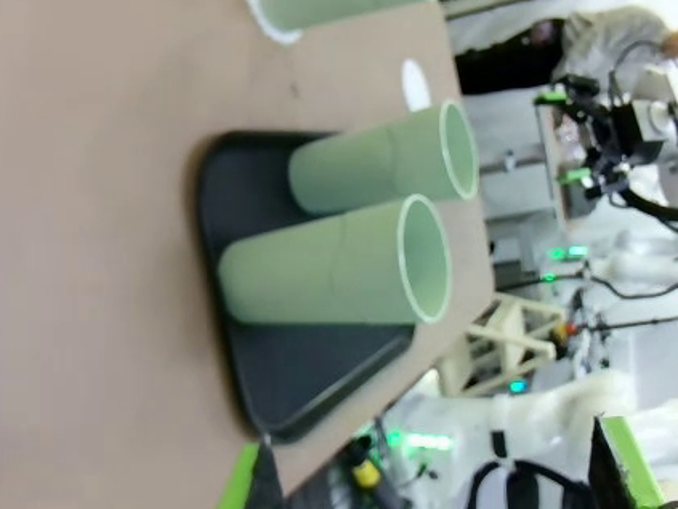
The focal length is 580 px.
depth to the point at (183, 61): 433 mm
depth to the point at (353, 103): 673 mm
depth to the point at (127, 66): 383 mm
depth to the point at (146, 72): 399 mm
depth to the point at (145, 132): 396 mm
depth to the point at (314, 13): 518 mm
